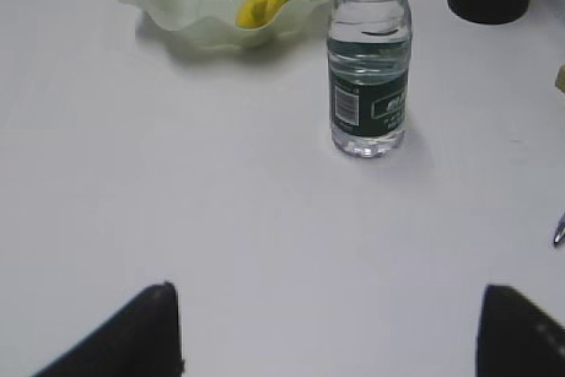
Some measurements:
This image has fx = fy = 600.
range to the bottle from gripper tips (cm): 29
